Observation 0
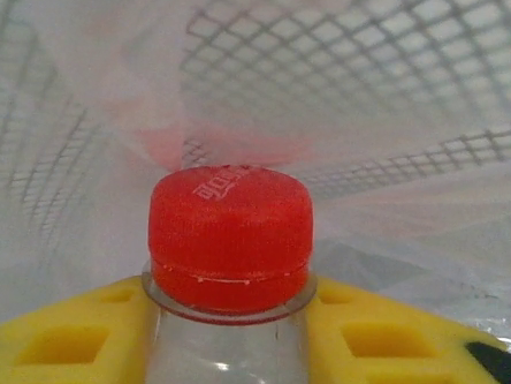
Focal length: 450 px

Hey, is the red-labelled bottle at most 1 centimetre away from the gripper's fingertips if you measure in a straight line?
no

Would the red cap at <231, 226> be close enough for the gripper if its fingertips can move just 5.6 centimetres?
yes

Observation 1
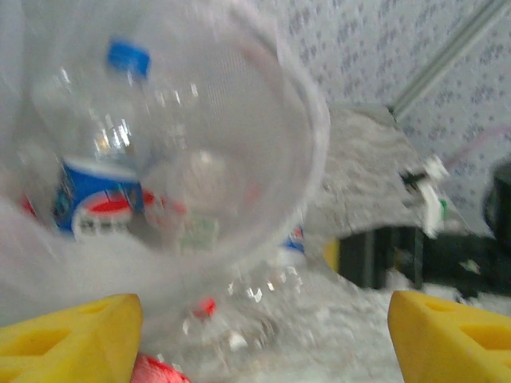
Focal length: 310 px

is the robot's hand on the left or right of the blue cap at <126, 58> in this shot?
right

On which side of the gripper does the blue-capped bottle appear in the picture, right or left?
left

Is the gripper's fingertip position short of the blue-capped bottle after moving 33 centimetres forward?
no

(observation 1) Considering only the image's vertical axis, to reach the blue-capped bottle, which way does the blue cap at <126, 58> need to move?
down

